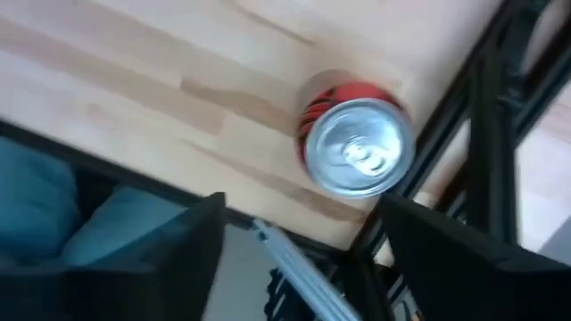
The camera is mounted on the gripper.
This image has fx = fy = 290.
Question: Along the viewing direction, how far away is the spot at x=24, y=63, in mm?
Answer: 263 mm

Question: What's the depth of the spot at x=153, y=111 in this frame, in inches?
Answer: 10.8 in

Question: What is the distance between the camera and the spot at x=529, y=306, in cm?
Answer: 5.0 cm

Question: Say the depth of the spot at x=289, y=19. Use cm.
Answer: 24.1 cm

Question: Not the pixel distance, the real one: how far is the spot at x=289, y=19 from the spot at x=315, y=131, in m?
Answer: 0.133 m

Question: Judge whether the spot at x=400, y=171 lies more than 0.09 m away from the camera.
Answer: yes

